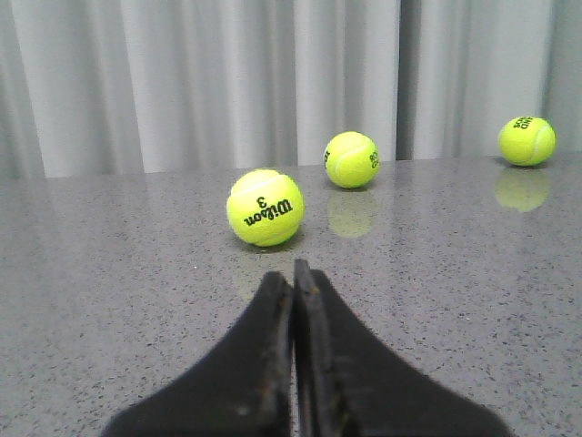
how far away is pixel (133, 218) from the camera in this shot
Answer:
About 48.8 cm from the camera.
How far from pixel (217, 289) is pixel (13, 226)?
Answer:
About 29.0 cm.
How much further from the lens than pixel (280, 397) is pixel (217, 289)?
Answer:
The gap is 26.2 cm.
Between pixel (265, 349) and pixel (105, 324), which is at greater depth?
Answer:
Pixel (105, 324) is deeper.
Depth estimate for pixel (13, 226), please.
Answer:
Close to 48.3 cm.
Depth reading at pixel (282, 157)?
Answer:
That's 69.0 cm.
